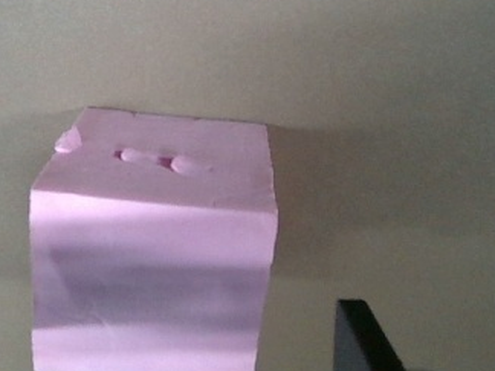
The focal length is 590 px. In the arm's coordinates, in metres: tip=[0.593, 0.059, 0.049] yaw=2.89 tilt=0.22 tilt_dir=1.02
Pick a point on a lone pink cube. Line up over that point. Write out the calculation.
Lone pink cube: at (152, 252)
Where the gripper would land: (161, 329)
Offset right in the picture: about -0.001 m
Offset up in the picture: about 0.028 m
Picture right, in the arm's axes = (cos(yaw), sin(yaw)) = (cos(2.89), sin(2.89)) = (-0.969, 0.249)
Picture up, in the arm's axes = (-sin(yaw), cos(yaw)) = (-0.249, -0.969)
Move = offset right * picture right + offset up * picture up = -0.001 * (-0.969, 0.249) + 0.028 * (-0.249, -0.969) = (-0.006, -0.027) m
Goal = tip + move = (0.593, 0.059) + (-0.006, -0.027) = (0.587, 0.032) m
Distance to move = sqrt((-0.006)^2 + (-0.027)^2) = 0.028 m
Lined up before the move (within 0.02 m)? 0.028 >= 0.02, so no
